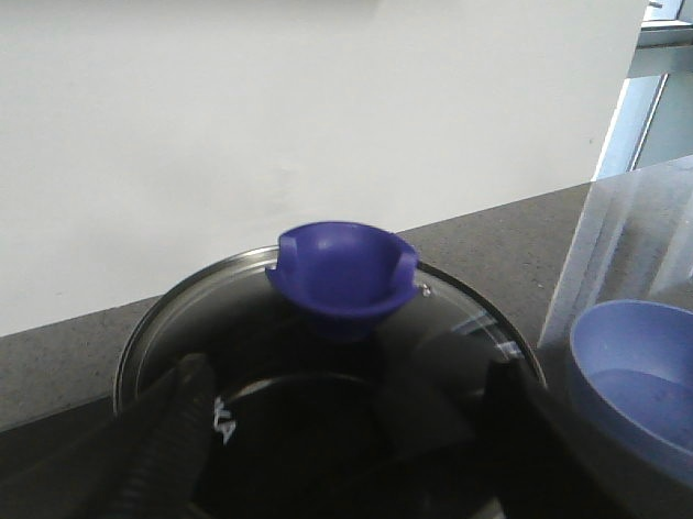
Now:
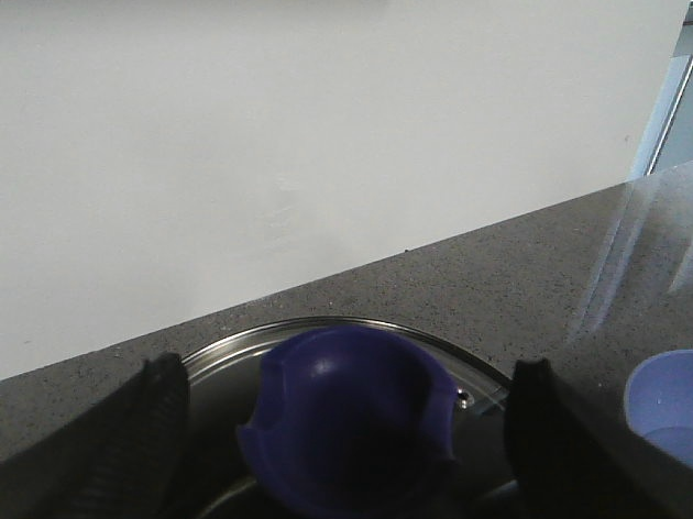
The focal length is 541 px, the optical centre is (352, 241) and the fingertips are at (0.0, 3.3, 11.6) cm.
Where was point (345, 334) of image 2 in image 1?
[340, 226]
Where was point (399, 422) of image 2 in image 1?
[378, 282]
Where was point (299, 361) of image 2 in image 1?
[306, 240]
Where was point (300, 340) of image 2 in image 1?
[307, 226]
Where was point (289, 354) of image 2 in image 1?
[299, 235]
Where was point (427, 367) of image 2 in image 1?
[398, 247]
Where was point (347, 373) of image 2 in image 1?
[340, 252]
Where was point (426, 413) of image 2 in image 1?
[396, 271]
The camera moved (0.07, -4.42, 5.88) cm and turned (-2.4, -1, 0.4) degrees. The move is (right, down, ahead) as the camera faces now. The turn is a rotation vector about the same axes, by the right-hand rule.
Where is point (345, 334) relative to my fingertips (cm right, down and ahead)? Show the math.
In image 1: (340, 226)
Lens distortion: small
Corrected for the turn = (340, 226) rotated by (2.4, 1, -0.4) degrees = (349, 203)
Parallax in y = 203 - 334 = -131 px
Pixels from centre = 203 - 241 = -38 px
Depth = (focal length * move down - pixels from centre * move ahead) / parallax = (541 * (-4.42) - (-38) * 5.88) / (-131) = (-2391.22 - (-223.44)) / (-131) = -2167.78 / (-131) = 16.5 cm
Right of the camera = (x - centre x) * depth / focal length = (345 - 352) * 16.5 / 541 = -0.2 cm
Down from the camera = (y - centre y) * depth / focal length = (334 - 241) * 16.5 / 541 = 2.8 cm
From the fingertips = (right, down, depth) - fingertips = (-0.2, 2.8, 16.5) - (0.0, 3.3, 11.6) = (-0.2, -0.5, 4.9) cm
If I closed now, would that point be between the fingertips? no
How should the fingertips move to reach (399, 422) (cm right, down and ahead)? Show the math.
In image 1: (378, 282)
Lens distortion: small
Corrected for the turn = (378, 282) rotated by (2.4, 1, -0.4) degrees = (388, 259)
Parallax in y = 259 - 422 = -163 px
Pixels from centre = 259 - 241 = 18 px
Depth = (focal length * move down - pixels from centre * move ahead) / parallax = (541 * (-4.42) - 18 * 5.88) / (-163) = (-2391.22 - 105.84) / (-163) = -2497.06 / (-163) = 15.3 cm
Right of the camera = (x - centre x) * depth / focal length = (399 - 352) * 15.3 / 541 = 1.3 cm
Down from the camera = (y - centre y) * depth / focal length = (422 - 241) * 15.3 / 541 = 5.1 cm
From the fingertips = (right, down, depth) - fingertips = (1.3, 5.1, 15.3) - (0.0, 3.3, 11.6) = (1.3, 1.8, 3.7) cm
If I closed now, would that point be between the fingertips? no
